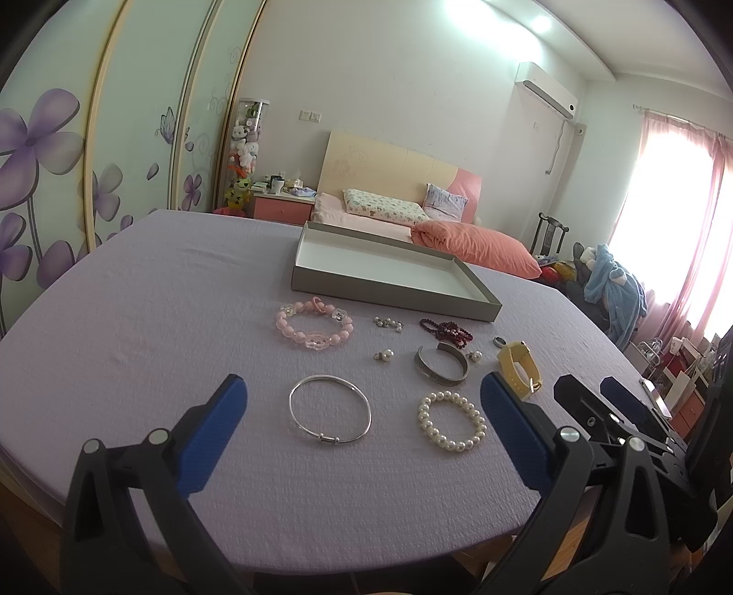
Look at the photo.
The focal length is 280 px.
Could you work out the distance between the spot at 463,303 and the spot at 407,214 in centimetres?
Around 173.3 cm, point to point.
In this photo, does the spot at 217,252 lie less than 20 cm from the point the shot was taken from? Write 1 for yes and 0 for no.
0
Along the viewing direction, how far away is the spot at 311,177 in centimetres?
I'd say 219.9 cm.
